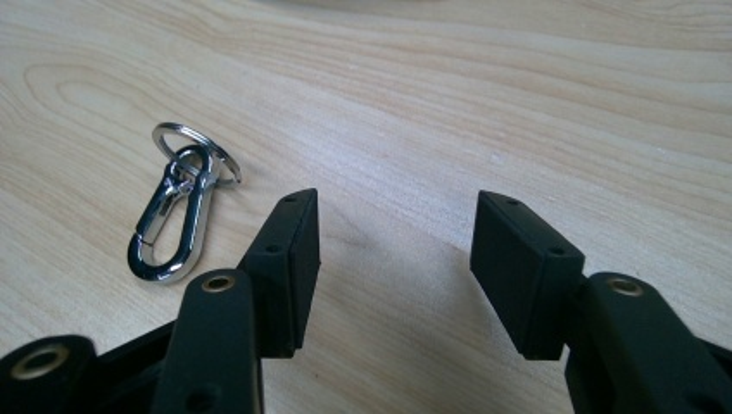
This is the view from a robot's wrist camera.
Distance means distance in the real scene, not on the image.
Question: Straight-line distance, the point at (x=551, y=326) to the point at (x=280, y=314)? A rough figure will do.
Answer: 5 centimeters

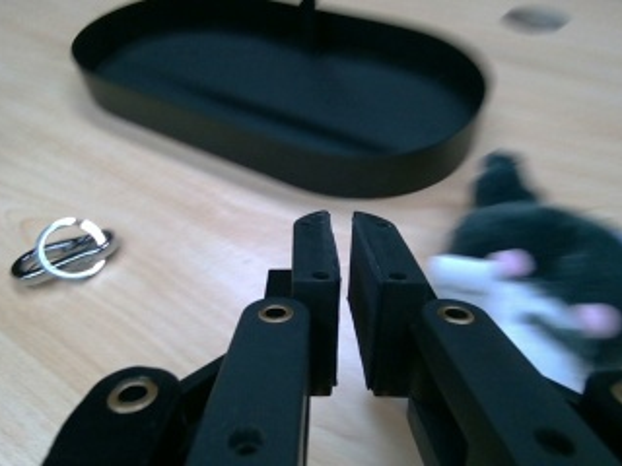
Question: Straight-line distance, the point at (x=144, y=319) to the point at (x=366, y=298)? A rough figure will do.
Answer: 13 centimeters

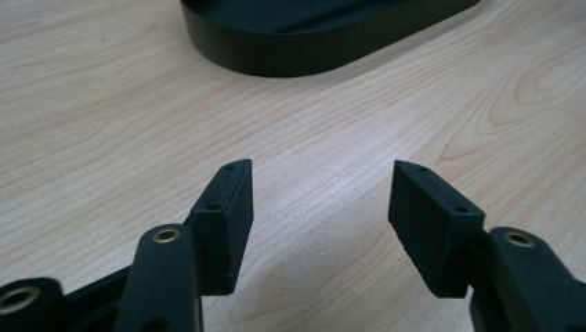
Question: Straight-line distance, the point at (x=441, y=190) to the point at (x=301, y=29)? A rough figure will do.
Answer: 19 centimeters

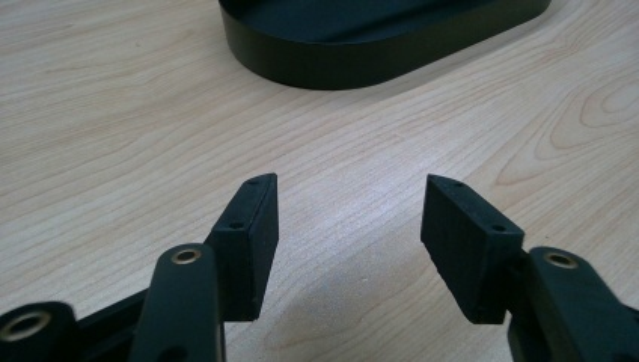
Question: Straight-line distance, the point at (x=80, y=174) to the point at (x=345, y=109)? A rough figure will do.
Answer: 14 centimeters

